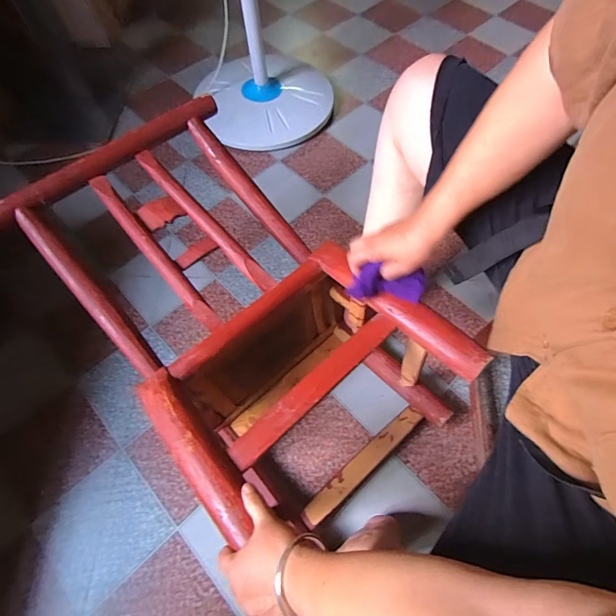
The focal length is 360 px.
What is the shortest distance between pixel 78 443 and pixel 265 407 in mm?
379

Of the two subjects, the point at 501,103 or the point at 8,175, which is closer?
the point at 501,103

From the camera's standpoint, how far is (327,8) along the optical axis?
1.422 meters

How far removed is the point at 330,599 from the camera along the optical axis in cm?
26.6

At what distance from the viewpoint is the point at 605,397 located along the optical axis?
181 mm

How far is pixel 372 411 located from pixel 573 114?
1.940ft

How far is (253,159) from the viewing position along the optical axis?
1.067m

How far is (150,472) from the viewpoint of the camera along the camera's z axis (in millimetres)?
698

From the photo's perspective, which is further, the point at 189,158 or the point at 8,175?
the point at 8,175

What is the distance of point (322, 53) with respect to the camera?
130.8 centimetres

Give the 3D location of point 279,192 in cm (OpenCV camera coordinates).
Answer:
(-7.6, -31.9, 100.9)

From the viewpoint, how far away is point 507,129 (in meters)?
0.352

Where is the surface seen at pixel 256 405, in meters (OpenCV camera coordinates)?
(-0.101, 0.194, 0.723)

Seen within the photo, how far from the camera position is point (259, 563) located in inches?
14.19

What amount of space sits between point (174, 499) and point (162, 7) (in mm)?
1863

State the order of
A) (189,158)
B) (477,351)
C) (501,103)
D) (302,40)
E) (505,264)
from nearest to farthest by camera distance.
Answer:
(501,103) → (505,264) → (477,351) → (189,158) → (302,40)

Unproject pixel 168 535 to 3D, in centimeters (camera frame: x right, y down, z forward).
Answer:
(-24.6, 40.4, 64.7)

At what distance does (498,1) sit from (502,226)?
5.019 feet

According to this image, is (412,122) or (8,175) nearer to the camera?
(412,122)

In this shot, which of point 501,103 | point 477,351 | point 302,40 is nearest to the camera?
point 501,103

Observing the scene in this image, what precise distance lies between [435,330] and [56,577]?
2.461 feet

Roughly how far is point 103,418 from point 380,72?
4.389 feet

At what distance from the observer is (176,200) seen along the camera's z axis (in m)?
0.617
